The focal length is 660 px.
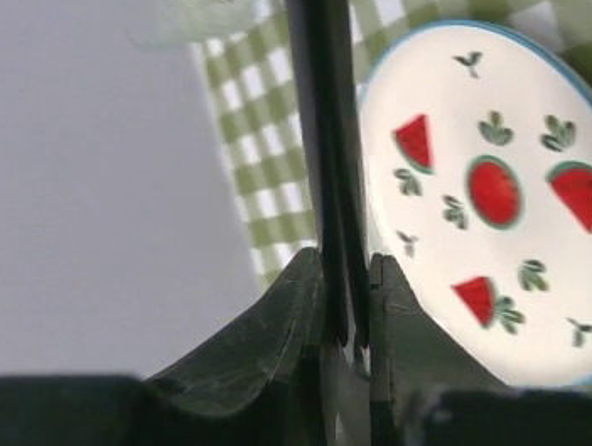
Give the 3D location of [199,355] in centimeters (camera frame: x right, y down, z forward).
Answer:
(-1.2, 1.7, 8.7)

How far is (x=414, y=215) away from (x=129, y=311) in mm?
285

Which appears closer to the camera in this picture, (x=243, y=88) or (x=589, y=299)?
(x=589, y=299)

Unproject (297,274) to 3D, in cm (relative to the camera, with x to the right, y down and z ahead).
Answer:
(0.1, 0.9, 12.3)

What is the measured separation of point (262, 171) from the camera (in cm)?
58.4

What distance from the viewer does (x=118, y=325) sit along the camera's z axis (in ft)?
1.894

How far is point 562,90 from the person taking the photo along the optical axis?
0.933 ft

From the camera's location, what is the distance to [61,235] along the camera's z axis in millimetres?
563

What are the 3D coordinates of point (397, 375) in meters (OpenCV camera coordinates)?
(0.012, 0.018, 0.079)

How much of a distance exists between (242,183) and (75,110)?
15.5 cm

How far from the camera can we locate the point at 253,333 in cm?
9.6

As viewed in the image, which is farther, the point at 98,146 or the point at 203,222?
the point at 203,222

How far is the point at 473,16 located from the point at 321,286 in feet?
0.843

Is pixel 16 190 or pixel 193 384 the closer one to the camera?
pixel 193 384

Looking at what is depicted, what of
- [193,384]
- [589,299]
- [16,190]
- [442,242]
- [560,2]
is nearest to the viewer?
[193,384]

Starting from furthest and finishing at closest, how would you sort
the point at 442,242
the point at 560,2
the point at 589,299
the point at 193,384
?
the point at 442,242 > the point at 589,299 > the point at 560,2 > the point at 193,384

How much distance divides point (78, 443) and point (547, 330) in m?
0.345

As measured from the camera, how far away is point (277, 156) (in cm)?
55.4

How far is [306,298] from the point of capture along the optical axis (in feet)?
0.360

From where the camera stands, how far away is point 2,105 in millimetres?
549

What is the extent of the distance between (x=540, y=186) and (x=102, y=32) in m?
0.424

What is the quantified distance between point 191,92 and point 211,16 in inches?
8.72

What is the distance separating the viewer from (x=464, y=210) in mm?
370
